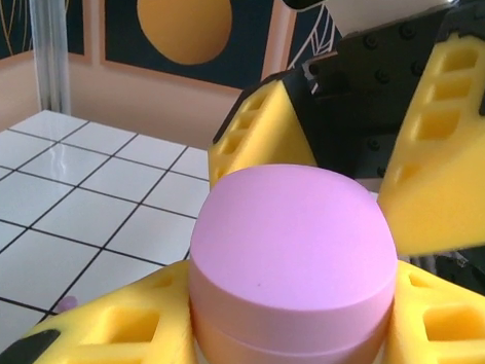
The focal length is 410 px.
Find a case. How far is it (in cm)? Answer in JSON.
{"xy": [294, 270], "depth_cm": 7.0}
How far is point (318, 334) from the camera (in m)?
0.066
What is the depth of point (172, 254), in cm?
51.4
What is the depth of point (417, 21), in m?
0.148
